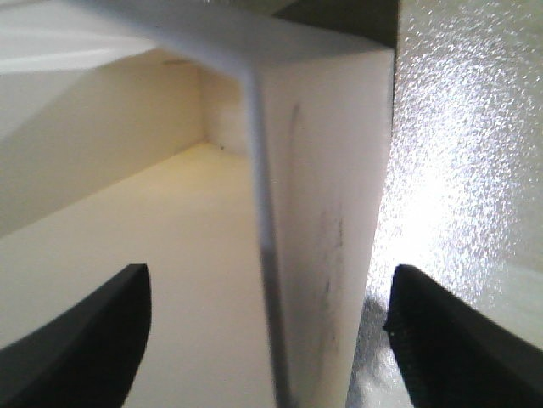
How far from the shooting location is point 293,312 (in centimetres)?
8.4

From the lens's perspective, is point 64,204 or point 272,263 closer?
point 272,263

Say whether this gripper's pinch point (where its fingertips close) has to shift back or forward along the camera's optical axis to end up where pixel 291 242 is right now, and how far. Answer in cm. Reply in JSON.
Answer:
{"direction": "back", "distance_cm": 4.2}

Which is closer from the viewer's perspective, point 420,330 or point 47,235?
point 420,330

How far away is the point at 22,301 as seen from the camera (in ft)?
0.899

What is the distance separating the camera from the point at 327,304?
0.390 ft

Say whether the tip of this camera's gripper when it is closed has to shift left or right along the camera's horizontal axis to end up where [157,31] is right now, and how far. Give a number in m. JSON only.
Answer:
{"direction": "left", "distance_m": 0.024}

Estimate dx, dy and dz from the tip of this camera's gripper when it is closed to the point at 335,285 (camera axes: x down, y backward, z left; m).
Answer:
(0.000, -0.011, -0.019)

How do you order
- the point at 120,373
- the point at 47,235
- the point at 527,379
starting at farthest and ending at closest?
the point at 47,235 → the point at 120,373 → the point at 527,379

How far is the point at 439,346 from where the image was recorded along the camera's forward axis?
0.298 feet

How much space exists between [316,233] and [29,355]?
0.199ft

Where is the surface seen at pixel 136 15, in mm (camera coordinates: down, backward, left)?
(-40, -99, 32)

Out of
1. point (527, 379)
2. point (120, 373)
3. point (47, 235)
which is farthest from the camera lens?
point (47, 235)

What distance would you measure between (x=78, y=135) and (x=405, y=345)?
0.367m

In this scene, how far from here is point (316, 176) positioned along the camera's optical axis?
0.092 metres

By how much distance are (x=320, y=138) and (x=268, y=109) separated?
3.1 centimetres

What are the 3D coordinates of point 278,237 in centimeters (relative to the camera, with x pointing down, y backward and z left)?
(0.8, -7.4, -0.1)

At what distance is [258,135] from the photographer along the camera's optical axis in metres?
0.065

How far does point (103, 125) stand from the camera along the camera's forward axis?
0.414 meters

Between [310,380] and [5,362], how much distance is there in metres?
0.070

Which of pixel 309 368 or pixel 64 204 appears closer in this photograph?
pixel 309 368

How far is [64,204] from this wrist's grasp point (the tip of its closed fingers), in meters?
0.351

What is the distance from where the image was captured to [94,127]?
0.405 meters

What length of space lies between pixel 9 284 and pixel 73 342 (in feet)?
0.868

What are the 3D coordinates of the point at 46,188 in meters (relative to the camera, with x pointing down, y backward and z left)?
(-0.001, -0.380, 0.205)

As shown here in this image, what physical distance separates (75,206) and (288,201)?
1.288 feet

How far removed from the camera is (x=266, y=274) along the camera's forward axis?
3.01 inches
